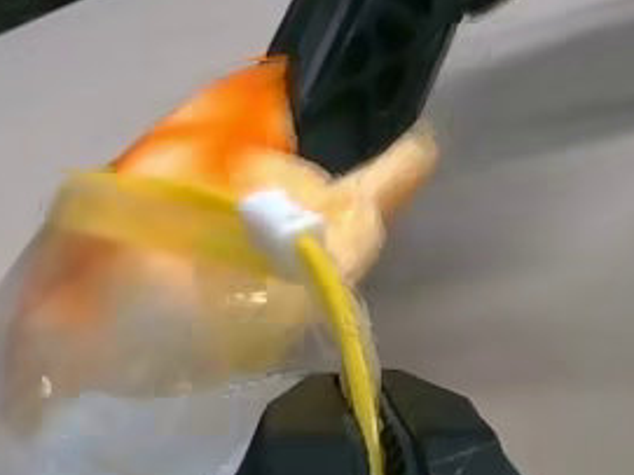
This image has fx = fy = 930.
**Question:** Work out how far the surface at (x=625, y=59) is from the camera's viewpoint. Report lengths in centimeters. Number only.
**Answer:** 27.9

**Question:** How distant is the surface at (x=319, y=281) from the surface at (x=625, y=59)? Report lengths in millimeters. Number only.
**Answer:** 212

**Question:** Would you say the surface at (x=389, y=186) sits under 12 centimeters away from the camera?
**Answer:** No.

